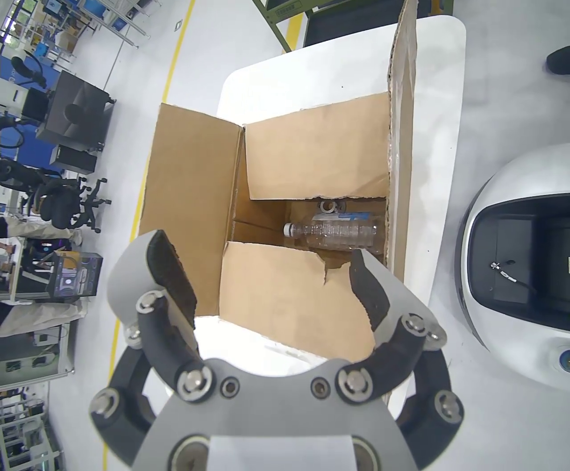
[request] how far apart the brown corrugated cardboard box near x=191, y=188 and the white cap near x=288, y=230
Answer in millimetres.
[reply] 190
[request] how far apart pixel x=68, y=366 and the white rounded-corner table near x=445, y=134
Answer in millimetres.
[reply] 3998
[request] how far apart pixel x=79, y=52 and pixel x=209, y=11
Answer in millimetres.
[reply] 5833
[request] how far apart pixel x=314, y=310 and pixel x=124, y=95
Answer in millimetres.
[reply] 3635
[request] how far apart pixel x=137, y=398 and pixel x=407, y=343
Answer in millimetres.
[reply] 95
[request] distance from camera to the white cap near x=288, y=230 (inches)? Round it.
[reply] 16
